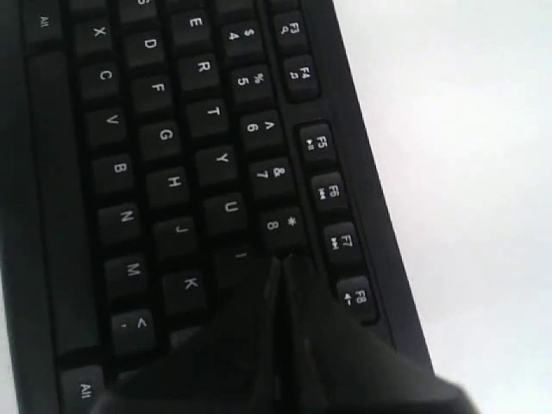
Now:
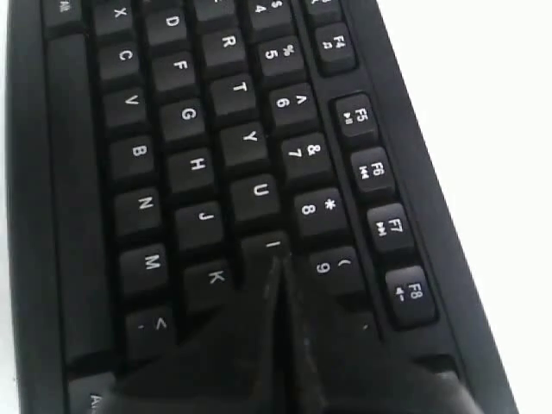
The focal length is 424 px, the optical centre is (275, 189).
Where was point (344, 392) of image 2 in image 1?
on the gripper
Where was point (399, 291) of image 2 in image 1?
[347, 296]
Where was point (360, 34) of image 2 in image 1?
[324, 66]
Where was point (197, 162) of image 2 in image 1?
[174, 180]
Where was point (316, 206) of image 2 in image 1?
[280, 222]
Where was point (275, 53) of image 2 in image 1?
[247, 80]
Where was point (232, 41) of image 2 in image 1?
[207, 67]
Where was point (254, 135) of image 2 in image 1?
[226, 157]
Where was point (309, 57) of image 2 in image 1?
[277, 84]
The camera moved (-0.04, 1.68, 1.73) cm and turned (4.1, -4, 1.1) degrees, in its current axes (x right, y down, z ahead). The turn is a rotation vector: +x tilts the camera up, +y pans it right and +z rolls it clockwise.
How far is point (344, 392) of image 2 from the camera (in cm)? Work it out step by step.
Match in image 1: it moves with the camera, so can't triangulate
Estimated depth ~ 5.4 cm
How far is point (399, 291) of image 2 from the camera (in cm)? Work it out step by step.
Match in image 1: (347, 296)
Lens distortion: small
Without the rotation = (347, 296) rotated by (-4.1, 4, -1.1) degrees = (382, 329)
Shift in y = 329 - 291 = 38 px
Pixels from centre = 329 - 189 = 140 px
Depth = (focal length * move down - pixels from centre * move ahead) / shift = (424 * 1.68 - 140 * 1.73) / 38 = (712.32 - 242.2) / 38 = 470.12 / 38 = 12.4 cm
